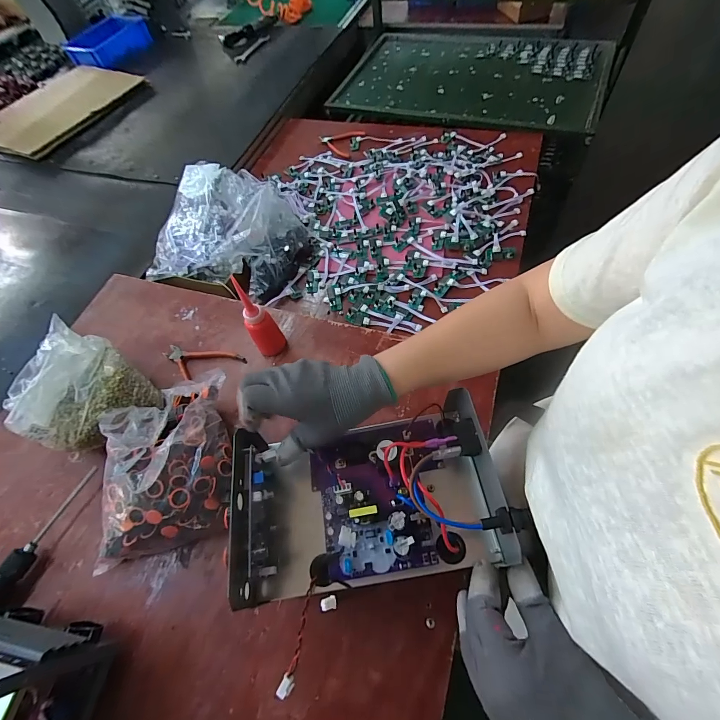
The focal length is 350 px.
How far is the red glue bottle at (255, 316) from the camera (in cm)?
55.7
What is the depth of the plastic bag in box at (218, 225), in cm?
80.7
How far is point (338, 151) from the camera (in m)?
1.050
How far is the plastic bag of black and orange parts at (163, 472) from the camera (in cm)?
49.7
